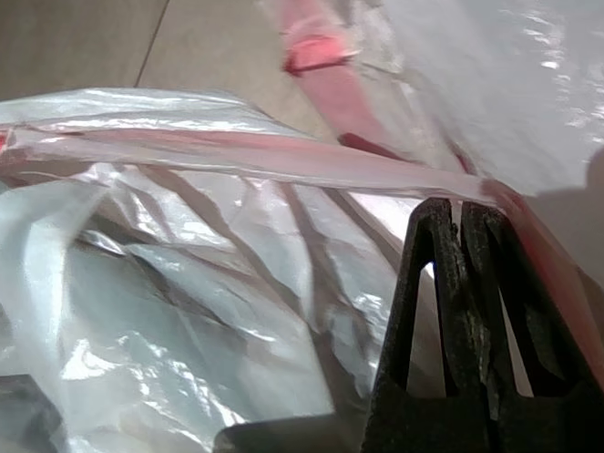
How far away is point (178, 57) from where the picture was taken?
46.3cm

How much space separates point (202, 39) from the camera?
45.1 centimetres

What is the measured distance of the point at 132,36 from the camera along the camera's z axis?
19.47 inches

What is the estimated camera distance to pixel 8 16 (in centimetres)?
58.6

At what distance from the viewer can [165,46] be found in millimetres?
472

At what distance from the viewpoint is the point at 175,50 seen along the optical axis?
466mm

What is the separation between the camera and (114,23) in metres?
0.509

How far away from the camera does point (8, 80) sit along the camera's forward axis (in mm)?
574

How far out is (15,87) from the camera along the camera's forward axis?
22.41 inches
